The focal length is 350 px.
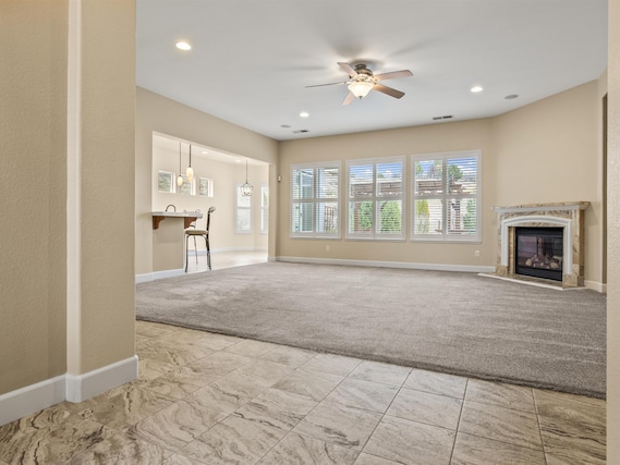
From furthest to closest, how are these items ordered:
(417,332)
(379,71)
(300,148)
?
(300,148) → (379,71) → (417,332)

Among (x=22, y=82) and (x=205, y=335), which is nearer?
(x=22, y=82)

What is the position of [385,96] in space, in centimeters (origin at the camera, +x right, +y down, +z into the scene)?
(116, -210, 534)

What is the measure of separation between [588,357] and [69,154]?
321 centimetres

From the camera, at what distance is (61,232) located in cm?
171

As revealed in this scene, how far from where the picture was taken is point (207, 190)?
35.4 feet

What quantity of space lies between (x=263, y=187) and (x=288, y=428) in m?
10.8

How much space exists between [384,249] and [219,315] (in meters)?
4.66

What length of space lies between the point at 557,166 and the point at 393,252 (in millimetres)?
3177

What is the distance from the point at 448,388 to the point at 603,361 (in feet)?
3.68

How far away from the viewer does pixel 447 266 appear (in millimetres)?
6730

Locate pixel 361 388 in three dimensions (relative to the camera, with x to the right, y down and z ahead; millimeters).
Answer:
(275, 831, 1857)

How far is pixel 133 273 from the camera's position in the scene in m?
1.95

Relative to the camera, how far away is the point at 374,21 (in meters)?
3.36

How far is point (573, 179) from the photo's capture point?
4.99m

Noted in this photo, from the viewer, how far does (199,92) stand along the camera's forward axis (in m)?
5.25

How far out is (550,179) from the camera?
209 inches

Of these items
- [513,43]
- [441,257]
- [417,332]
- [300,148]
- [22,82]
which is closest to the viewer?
[22,82]

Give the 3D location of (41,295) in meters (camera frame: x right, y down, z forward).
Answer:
(-1.23, 0.29, 1.64)

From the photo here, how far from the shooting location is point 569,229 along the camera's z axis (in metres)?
4.93

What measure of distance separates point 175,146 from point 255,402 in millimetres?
8833

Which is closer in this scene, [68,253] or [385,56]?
[68,253]

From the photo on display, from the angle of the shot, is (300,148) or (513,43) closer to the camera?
(513,43)
